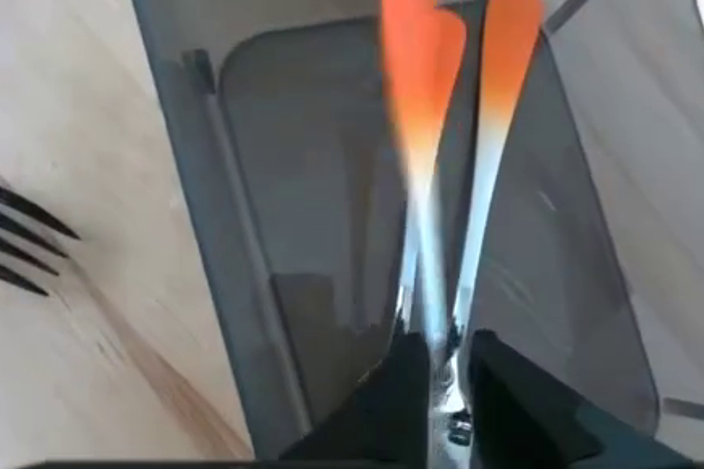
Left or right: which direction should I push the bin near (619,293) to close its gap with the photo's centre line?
left
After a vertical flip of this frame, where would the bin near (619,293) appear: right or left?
right
